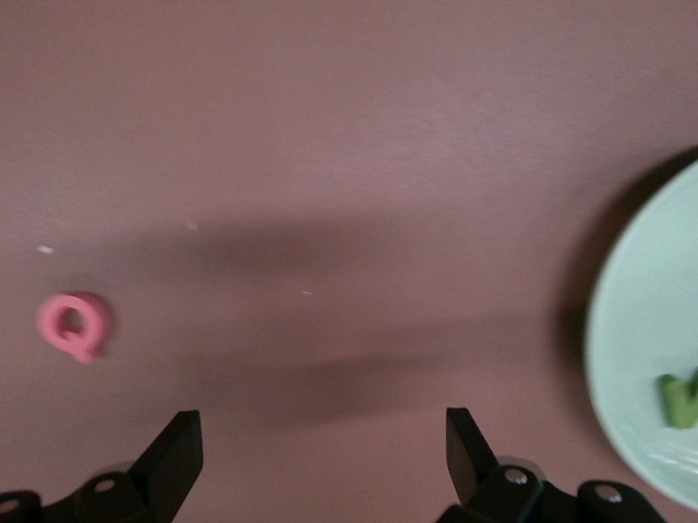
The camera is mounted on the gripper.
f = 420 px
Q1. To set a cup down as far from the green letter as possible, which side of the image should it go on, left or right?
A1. Left.

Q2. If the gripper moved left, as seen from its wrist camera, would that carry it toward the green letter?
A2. No.

